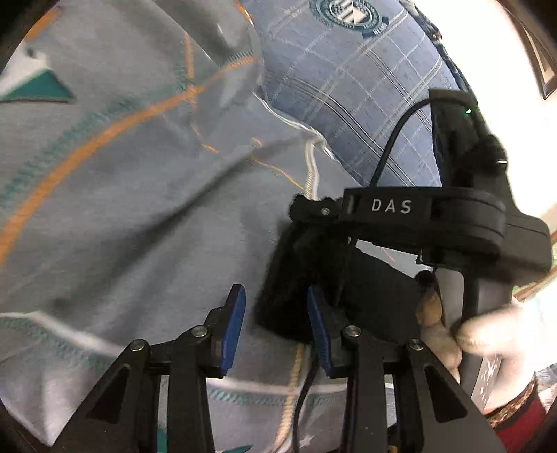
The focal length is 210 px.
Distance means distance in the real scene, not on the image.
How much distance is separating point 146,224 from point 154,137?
2.02 inches

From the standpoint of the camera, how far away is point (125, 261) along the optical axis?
0.283ft

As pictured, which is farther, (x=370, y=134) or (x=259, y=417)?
(x=370, y=134)

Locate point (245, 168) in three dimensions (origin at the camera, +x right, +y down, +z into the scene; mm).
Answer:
(-27, -57, 179)

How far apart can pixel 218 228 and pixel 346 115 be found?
1.222ft

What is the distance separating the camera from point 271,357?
11.7 centimetres

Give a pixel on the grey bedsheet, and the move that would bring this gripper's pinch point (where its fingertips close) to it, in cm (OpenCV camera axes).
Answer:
[122,208], offset (-7.0, -4.6, -5.2)

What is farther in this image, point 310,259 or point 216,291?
point 310,259

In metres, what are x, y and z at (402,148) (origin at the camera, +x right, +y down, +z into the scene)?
(0.298, -0.202, 0.414)

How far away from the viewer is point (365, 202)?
0.100 metres

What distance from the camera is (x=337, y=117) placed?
37.0 cm

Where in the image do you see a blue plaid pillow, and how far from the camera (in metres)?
(348, 86), 0.330 metres

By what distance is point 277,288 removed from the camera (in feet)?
0.476

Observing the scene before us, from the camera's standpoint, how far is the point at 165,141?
0.359 feet

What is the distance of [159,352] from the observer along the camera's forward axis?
0.066 meters

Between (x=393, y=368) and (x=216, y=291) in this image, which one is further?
(x=216, y=291)

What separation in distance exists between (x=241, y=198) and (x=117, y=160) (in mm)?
101

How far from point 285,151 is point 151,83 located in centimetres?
18.6

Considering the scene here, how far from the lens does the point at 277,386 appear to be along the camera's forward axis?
109 mm
